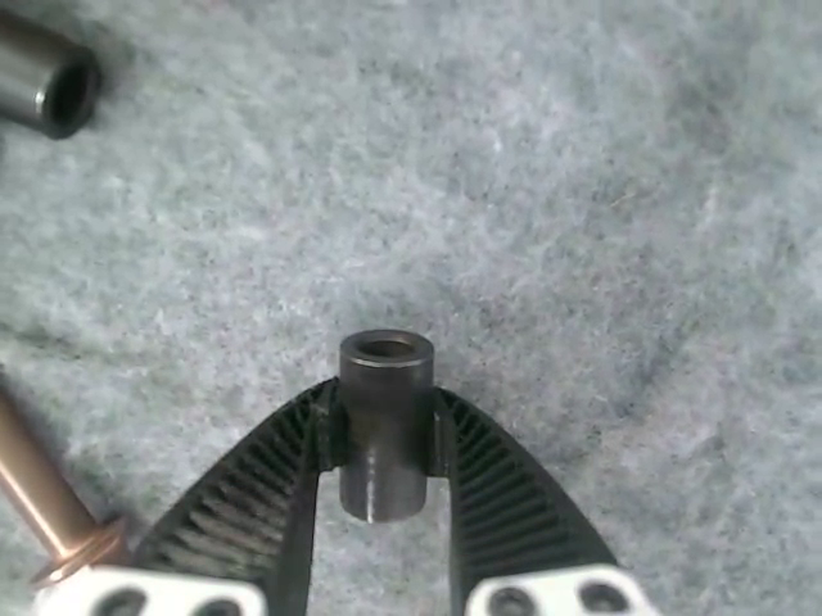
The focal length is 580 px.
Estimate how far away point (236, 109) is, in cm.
12.0
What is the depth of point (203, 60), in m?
0.118
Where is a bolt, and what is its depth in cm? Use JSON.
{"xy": [75, 542], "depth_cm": 12.2}
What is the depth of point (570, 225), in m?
0.128
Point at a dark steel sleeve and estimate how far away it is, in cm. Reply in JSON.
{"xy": [49, 73], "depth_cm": 10.3}
